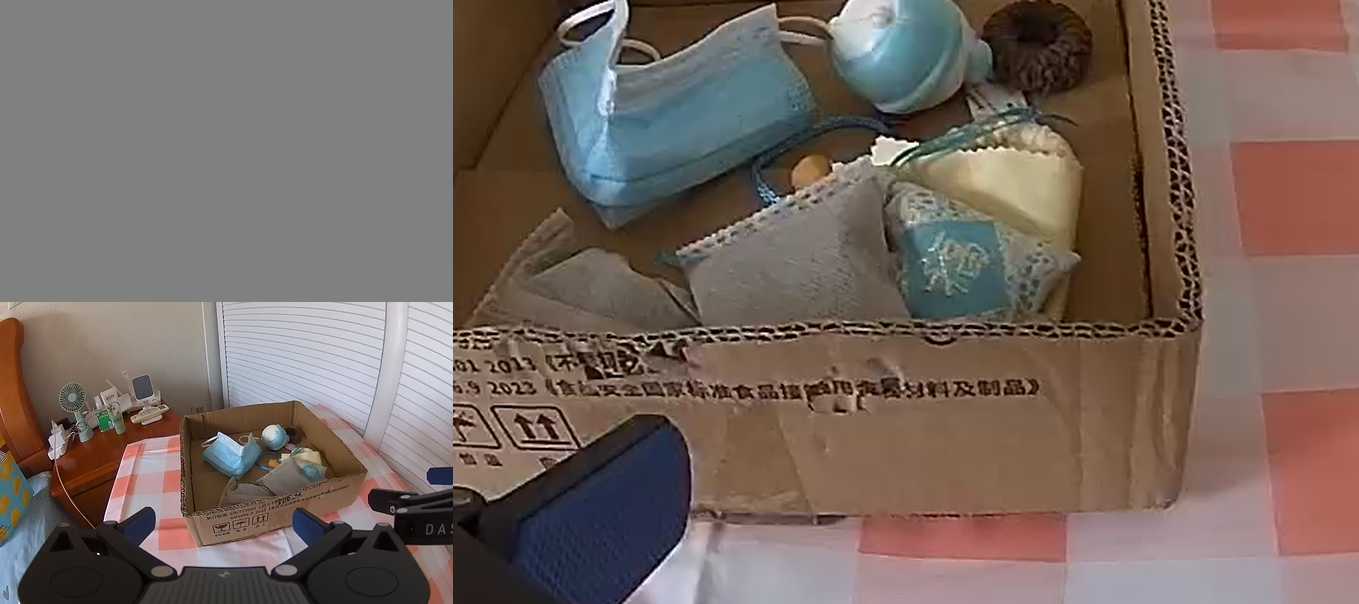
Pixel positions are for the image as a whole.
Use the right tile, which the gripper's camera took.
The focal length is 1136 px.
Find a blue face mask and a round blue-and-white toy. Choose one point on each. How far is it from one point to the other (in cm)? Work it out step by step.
Blue face mask: at (675, 111), depth ≈ 33.7 cm
Round blue-and-white toy: at (901, 35), depth ≈ 36.0 cm
Difference across the image ≈ 7.3 cm
Depth difference = 36.0 - 33.7 = 2.3 cm
Straight-line distance = √(difference across the image² + depth difference²) = √(7.3² + 2.3²) = 7.7 cm
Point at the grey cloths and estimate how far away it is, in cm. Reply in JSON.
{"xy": [780, 267], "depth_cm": 30.0}
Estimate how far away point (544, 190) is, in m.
0.358
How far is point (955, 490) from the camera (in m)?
0.272
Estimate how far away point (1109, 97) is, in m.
0.398
